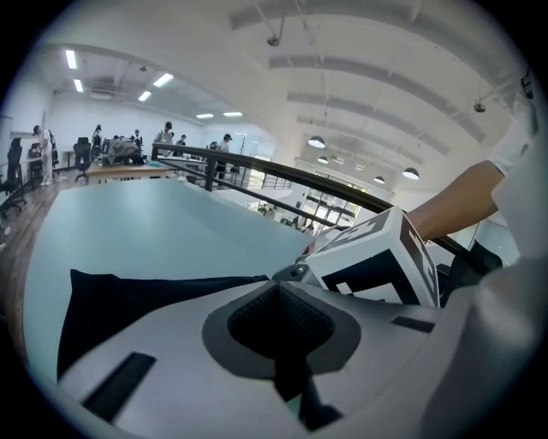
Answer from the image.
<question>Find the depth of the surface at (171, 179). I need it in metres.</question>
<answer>It's roughly 0.763m from the lens.</answer>
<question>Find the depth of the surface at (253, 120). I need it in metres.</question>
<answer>It's roughly 3.203m from the lens.</answer>
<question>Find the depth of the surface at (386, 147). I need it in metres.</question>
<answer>It's roughly 3.831m from the lens.</answer>
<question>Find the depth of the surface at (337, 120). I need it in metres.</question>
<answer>It's roughly 3.861m from the lens.</answer>
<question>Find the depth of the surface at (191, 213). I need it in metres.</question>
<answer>It's roughly 0.445m from the lens.</answer>
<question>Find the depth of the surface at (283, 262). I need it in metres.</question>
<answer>It's roughly 0.356m from the lens.</answer>
